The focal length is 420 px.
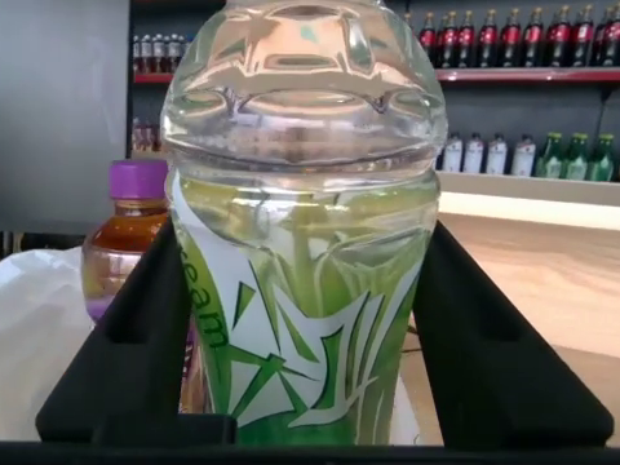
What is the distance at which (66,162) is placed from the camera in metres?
0.474

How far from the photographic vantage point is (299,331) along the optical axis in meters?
0.092

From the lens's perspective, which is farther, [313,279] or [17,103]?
[17,103]

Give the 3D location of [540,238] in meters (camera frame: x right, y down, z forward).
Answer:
(0.246, 0.006, 0.485)

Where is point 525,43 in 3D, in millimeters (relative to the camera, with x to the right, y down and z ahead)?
(782, -694, 1645)

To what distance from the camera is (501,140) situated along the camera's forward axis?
1.723 m

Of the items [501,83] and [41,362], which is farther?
[501,83]

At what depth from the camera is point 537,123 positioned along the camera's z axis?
178.0 cm

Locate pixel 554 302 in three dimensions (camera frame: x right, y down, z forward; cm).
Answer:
(26.9, 7.8, 50.1)

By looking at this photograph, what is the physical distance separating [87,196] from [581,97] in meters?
1.842

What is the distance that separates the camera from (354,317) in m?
0.093

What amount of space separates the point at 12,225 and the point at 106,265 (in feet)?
1.247

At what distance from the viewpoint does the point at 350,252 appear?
3.42 inches

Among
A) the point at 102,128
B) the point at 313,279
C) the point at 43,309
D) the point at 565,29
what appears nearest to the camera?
the point at 313,279

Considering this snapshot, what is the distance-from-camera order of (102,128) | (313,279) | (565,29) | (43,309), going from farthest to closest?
1. (565,29)
2. (102,128)
3. (43,309)
4. (313,279)

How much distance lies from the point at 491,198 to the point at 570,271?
0.168 m

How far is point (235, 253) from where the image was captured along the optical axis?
87mm

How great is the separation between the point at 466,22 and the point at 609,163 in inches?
28.61

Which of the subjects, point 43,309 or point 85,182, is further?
point 85,182

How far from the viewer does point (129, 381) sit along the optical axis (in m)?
0.069

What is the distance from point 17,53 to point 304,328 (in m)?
0.557

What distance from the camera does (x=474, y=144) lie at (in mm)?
1737

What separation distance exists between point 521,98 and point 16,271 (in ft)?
6.272
